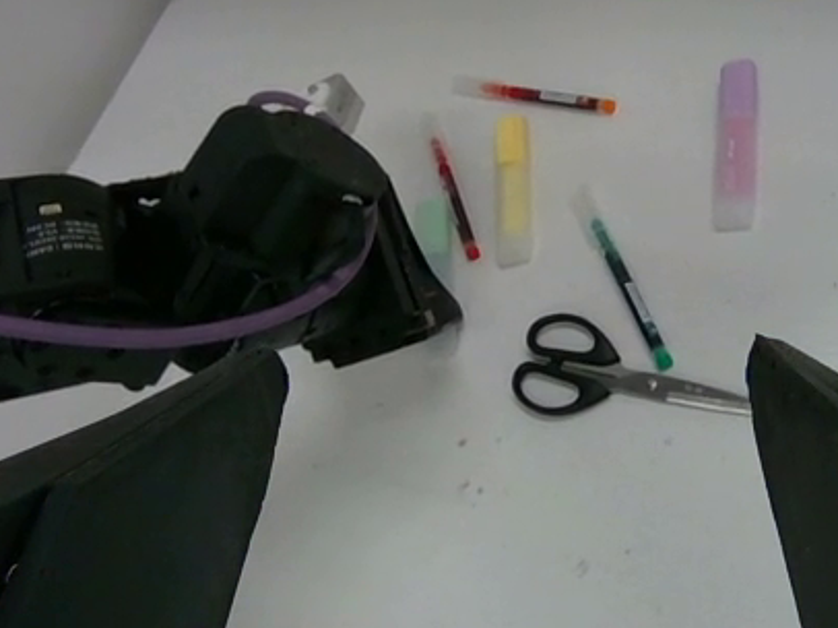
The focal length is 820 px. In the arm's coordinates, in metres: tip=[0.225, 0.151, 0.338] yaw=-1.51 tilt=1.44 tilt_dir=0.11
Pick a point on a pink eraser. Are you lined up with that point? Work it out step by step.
Pink eraser: at (737, 93)
Spot straight below the gripper: (772, 611)
Gap right in the image: about 0.030 m, ignoring height (the point only appears left of the landing spot because of the viewpoint)
Gap up in the image: about 0.307 m
Image right, in the arm's axes = (cos(yaw), sin(yaw)) = (cos(-1.51), sin(-1.51)) = (0.061, -0.998)
Image up, in the arm's axes = (-sin(yaw), cos(yaw)) = (0.998, 0.061)
Move = gap right * image right + gap up * image up = 0.030 * (0.061, -0.998) + 0.307 * (0.998, 0.061) = (0.308, -0.011) m
New position = tip + move = (0.225, 0.151) + (0.308, -0.011) = (0.533, 0.140) m
Distance to move = sqrt(0.308^2 + (-0.011)^2) = 0.308 m
Lined up (within 0.02 m)? 0.308 >= 0.02, so no
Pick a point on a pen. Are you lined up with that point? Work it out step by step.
Pen: at (587, 209)
Spot straight below the gripper: (772, 611)
Gap right in the image: about -0.082 m
Gap up in the image: about 0.255 m
Image right, in the arm's axes = (cos(yaw), sin(yaw)) = (cos(-1.51), sin(-1.51)) = (0.061, -0.998)
Image up, in the arm's axes = (-sin(yaw), cos(yaw)) = (0.998, 0.061)
Move = gap right * image right + gap up * image up = -0.082 * (0.061, -0.998) + 0.255 * (0.998, 0.061) = (0.249, 0.097) m
New position = tip + move = (0.225, 0.151) + (0.249, 0.097) = (0.474, 0.248) m
Distance to move = sqrt(0.249^2 + 0.097^2) = 0.267 m
Lined up (within 0.02 m)? 0.267 >= 0.02, so no
